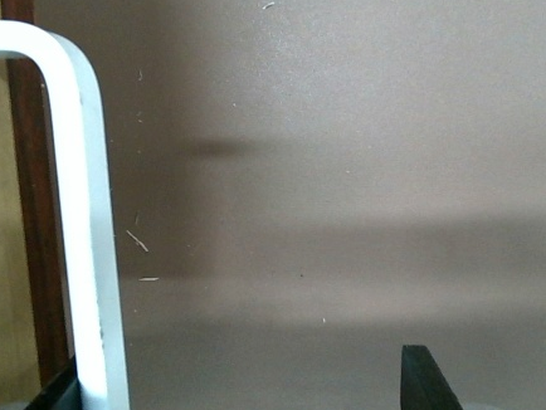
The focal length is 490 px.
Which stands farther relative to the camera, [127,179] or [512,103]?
[127,179]

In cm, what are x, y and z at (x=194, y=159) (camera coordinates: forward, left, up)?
(27.3, 4.4, 2.6)

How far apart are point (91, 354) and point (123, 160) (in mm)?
171

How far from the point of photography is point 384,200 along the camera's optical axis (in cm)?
26.1

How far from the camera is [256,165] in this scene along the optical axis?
10.56 inches

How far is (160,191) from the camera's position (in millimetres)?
279

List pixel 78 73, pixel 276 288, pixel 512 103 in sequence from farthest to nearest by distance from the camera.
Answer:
1. pixel 276 288
2. pixel 512 103
3. pixel 78 73

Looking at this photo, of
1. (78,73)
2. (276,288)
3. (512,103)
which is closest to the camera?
(78,73)

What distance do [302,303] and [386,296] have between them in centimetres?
4.7

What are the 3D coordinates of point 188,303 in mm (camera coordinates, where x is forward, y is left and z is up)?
(288, 49, -57)

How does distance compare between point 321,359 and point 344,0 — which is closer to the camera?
point 344,0

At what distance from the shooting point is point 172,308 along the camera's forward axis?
0.290 m

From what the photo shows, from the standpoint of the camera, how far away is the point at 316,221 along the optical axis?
268 mm

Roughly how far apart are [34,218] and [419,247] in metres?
0.188

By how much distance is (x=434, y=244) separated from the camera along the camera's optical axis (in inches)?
10.25

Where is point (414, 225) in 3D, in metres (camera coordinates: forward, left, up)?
(0.260, -0.076, -0.011)

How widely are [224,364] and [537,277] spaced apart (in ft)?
0.590

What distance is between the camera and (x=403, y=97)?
0.250 metres

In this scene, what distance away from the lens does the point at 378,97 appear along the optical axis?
0.827ft

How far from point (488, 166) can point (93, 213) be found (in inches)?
8.02

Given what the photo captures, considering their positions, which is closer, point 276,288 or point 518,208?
point 518,208

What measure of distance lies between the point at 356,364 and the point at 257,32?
191mm

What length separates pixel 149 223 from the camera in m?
0.283
